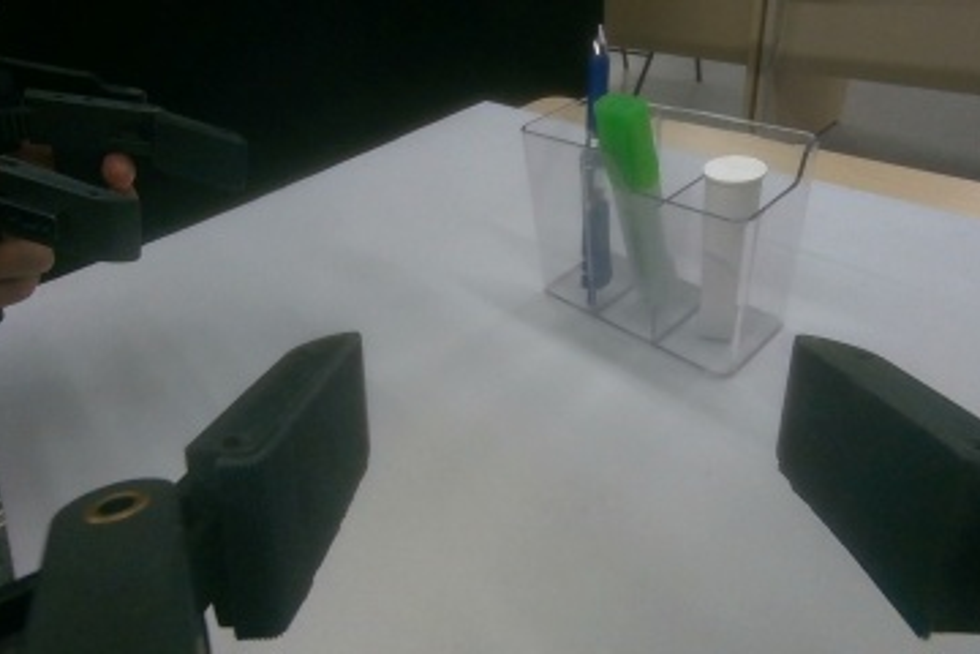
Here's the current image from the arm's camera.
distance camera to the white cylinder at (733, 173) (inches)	10.0
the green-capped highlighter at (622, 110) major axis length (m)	0.104
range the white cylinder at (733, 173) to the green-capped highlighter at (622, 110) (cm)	5.5
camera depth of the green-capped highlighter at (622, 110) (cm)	25.2
